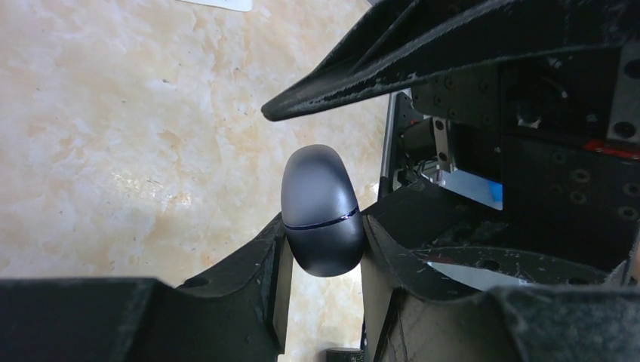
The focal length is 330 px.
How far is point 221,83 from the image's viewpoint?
34.3cm

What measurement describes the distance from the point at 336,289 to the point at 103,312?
0.366m

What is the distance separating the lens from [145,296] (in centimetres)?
3.5

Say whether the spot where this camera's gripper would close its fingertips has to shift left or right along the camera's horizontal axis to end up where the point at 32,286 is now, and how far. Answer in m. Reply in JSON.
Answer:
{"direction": "left", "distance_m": 0.031}

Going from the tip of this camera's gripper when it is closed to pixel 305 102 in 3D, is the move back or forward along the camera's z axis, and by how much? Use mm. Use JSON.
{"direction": "back", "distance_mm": 31}

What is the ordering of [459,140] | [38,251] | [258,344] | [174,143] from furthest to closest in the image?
[174,143]
[38,251]
[459,140]
[258,344]

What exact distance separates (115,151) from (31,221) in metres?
0.073

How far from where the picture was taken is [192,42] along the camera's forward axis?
1.086 ft

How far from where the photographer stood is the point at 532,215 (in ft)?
0.470

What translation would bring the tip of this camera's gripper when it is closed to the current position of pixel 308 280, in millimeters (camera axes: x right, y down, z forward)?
(-19, 89, 206)

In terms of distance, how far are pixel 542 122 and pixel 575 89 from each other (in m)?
0.017

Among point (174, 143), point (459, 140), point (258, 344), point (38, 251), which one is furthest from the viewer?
point (174, 143)

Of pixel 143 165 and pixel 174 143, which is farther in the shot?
pixel 174 143

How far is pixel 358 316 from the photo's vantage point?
0.389 metres

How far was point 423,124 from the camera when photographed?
0.499m

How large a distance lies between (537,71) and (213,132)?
276mm

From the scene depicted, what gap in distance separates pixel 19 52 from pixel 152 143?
10.5 cm

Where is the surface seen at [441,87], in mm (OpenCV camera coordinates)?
(55, -44, 153)

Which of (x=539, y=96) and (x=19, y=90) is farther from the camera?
(x=19, y=90)

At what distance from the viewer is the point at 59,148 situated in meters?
0.237

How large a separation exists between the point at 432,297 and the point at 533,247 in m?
0.096

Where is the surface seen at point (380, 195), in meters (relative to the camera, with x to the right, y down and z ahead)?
(0.079, 0.021, 0.474)

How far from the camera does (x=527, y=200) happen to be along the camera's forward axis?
0.142 m

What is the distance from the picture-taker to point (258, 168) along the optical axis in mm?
348

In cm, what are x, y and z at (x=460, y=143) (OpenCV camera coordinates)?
(7.4, -2.0, 17.8)

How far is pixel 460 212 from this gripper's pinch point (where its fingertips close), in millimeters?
66

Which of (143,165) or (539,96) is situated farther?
(143,165)
